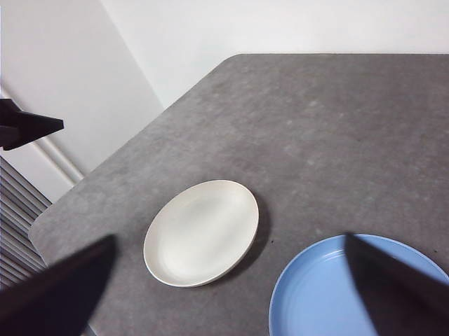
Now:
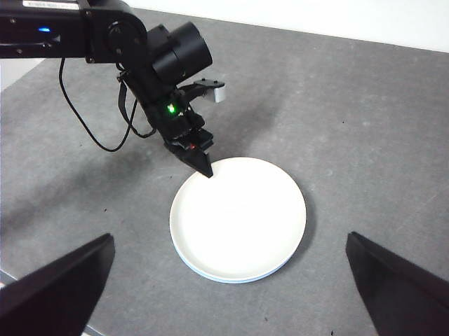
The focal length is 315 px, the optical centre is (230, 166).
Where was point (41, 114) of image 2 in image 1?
[154, 164]
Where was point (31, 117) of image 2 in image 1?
[145, 167]
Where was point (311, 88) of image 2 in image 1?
out of view
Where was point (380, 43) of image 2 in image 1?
out of view
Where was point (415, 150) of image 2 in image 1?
out of view
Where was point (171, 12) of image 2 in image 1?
[284, 53]
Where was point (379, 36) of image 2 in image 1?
out of view
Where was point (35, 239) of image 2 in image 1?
[128, 300]
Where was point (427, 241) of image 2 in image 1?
out of view
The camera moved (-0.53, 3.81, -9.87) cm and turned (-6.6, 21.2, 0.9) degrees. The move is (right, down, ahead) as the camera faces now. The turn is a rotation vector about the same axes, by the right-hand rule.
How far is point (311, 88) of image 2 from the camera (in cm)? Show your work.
In image 1: out of view, so can't triangulate
Estimated depth ≈ 68.0 cm
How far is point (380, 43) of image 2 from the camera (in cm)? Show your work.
In image 1: out of view, so can't triangulate
Estimated depth ≈ 75.4 cm
